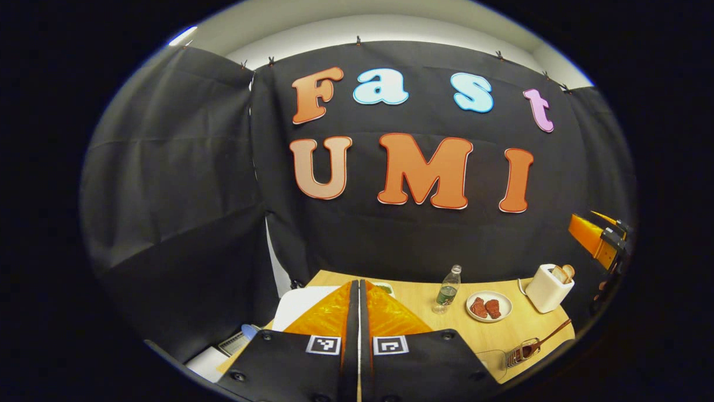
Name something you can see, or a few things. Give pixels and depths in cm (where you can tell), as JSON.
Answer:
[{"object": "small water bottle", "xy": [448, 288]}, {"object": "wooden spoon", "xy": [554, 333]}, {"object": "white rice cooker", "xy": [297, 301], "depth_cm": 39.3}, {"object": "wooden table", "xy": [414, 300], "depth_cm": 57.9}, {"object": "chopstick holder", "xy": [521, 352]}]

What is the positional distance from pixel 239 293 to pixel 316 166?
887 millimetres

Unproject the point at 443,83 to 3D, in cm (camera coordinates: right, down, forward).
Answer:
(35.0, -54.5, 55.8)

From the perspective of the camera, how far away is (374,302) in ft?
0.330

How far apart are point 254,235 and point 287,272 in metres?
0.403

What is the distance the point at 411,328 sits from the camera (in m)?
0.068

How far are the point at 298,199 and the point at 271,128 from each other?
491 mm

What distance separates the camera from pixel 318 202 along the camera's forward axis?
868 millimetres

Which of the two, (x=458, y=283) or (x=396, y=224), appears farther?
(x=396, y=224)

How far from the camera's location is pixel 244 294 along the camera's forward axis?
80.3 centimetres

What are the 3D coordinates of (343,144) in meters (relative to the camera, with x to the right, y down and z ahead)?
(-0.056, -0.273, 0.752)

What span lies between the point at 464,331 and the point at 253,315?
121.2 cm

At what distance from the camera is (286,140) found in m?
0.888

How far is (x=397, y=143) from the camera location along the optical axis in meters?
0.664

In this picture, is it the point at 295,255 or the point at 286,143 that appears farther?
the point at 295,255

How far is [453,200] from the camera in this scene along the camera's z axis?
62.6 cm

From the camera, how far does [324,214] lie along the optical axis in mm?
867
